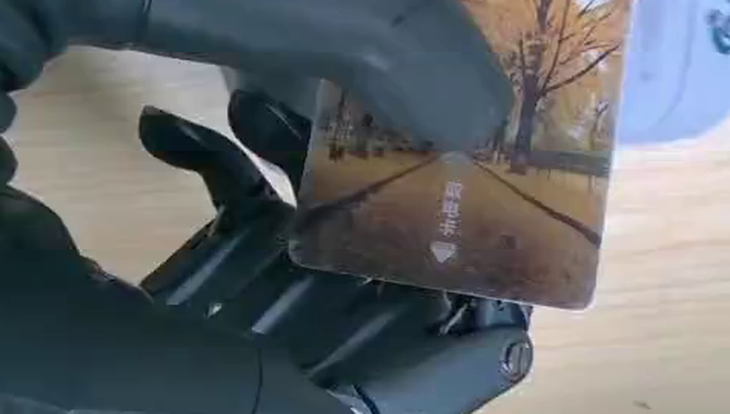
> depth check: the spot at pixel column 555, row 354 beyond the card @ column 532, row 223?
yep
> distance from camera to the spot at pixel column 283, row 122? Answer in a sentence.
Relative to the camera, the spot at pixel column 283, row 122 sits at a depth of 0.151 m.
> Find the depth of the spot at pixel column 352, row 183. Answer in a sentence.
The scene depth at the spot at pixel column 352, row 183 is 0.122 m.
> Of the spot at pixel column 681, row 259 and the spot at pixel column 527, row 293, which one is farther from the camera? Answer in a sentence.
Measured from the camera, the farther of the spot at pixel column 527, row 293 and the spot at pixel column 681, row 259 is the spot at pixel column 681, row 259.
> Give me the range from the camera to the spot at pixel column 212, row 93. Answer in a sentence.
Along the camera's viewing axis, the spot at pixel column 212, row 93 is 0.213 m out.
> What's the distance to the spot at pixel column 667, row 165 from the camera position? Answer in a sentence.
From the lens, the spot at pixel column 667, row 165 is about 0.198 m away.
